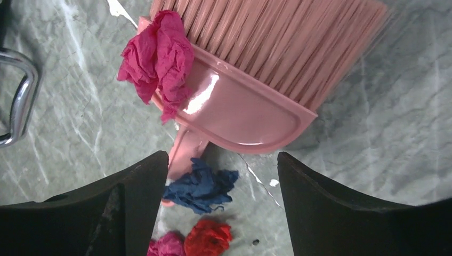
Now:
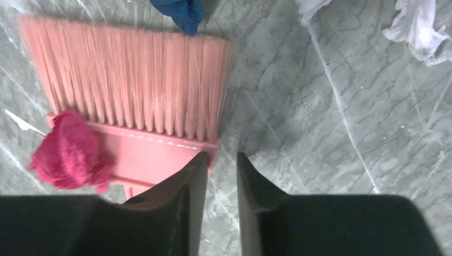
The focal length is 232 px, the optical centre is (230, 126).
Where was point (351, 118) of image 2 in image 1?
out of view
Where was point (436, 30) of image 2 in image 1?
out of view
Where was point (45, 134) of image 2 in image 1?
[137, 26]
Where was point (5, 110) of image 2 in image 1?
out of view
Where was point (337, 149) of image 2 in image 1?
out of view
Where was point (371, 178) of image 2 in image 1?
out of view
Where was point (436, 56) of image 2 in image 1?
out of view
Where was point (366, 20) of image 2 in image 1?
out of view
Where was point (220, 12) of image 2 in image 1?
out of view
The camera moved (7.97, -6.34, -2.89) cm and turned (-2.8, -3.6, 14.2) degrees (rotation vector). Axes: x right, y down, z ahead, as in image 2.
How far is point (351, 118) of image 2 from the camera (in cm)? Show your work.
Match in image 1: out of view, so can't triangulate
Depth by eye ≈ 12.8 cm
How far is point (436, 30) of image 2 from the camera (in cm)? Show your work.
Match in image 1: out of view, so can't triangulate
Depth by eye ≈ 10.2 cm
